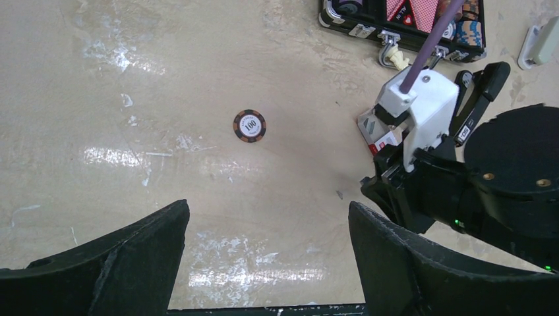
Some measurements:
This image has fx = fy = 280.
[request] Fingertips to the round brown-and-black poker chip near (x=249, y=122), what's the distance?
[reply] Estimated at 20.6 centimetres.
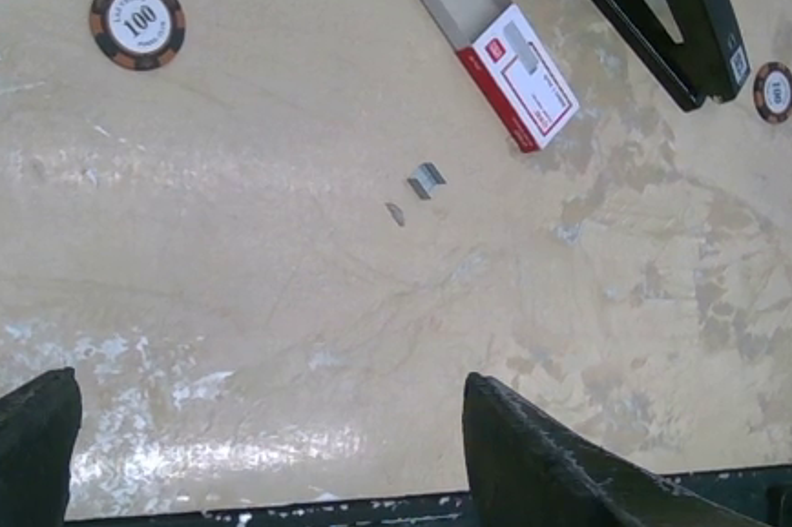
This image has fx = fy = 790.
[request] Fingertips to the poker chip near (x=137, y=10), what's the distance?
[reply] Estimated at 23.0 centimetres.
